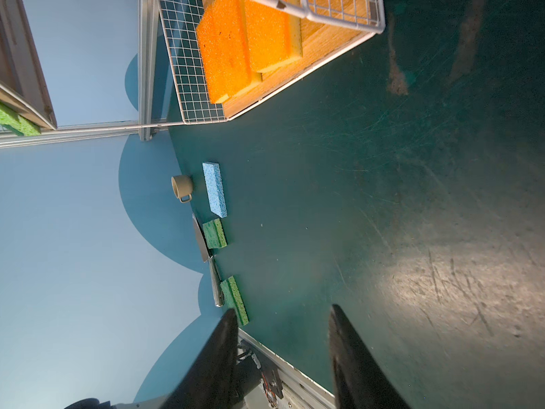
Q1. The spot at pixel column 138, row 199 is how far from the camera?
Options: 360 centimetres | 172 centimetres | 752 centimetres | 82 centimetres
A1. 82 centimetres

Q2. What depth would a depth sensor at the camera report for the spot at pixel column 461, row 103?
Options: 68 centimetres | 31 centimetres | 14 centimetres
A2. 14 centimetres

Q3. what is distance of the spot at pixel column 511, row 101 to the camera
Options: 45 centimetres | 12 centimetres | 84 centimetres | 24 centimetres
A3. 12 centimetres

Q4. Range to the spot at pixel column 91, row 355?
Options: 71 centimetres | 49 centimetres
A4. 71 centimetres

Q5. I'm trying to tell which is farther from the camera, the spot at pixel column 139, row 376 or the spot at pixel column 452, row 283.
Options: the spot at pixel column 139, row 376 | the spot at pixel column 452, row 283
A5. the spot at pixel column 139, row 376

